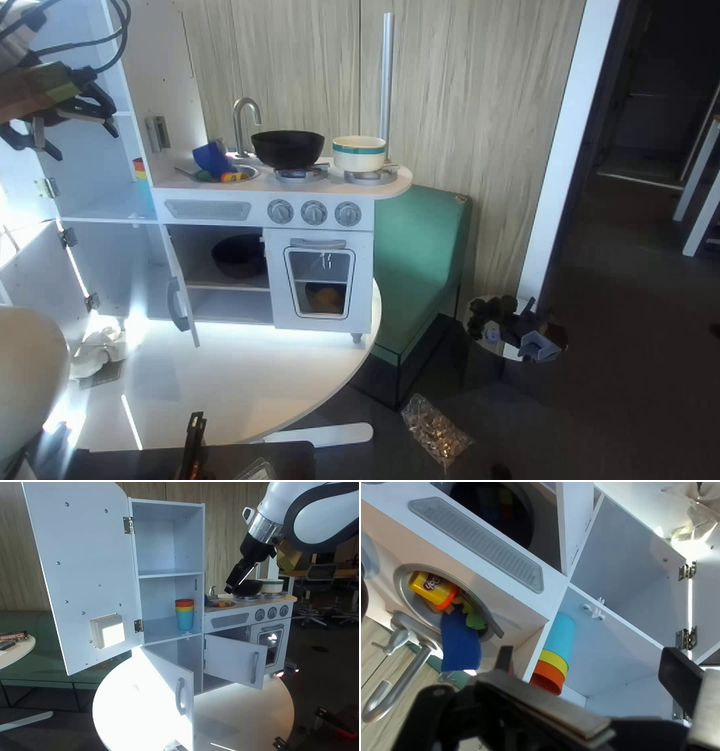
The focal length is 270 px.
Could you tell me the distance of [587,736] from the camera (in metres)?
0.077

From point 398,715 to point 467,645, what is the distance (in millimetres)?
1439

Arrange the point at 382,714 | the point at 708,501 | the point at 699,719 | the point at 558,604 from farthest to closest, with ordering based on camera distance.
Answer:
the point at 708,501, the point at 382,714, the point at 558,604, the point at 699,719

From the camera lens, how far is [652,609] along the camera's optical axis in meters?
0.647

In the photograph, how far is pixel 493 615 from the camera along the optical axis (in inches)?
14.99

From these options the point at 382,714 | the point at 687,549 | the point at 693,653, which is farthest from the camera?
the point at 687,549

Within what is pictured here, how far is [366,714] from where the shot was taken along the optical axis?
43.1 centimetres

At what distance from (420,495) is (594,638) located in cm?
34.1

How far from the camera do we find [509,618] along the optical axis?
372 mm

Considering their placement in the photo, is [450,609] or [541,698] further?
[450,609]

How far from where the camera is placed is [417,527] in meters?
0.316

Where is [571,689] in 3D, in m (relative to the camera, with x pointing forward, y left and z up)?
(0.659, -0.075, -0.175)

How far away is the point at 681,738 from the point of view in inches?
3.13

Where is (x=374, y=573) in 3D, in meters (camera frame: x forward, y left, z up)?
(0.403, 0.246, 0.063)

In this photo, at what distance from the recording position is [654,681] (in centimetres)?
49.7

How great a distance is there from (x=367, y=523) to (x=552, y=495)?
31.1cm

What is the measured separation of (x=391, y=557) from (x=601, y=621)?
31.9 cm

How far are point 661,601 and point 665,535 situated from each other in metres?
0.160

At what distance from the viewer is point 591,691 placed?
25.21 inches

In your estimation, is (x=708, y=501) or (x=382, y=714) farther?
(x=708, y=501)

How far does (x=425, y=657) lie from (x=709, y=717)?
0.467m

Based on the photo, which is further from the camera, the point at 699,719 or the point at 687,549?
the point at 687,549

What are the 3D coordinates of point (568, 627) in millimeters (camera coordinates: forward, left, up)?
(454, -47, -18)
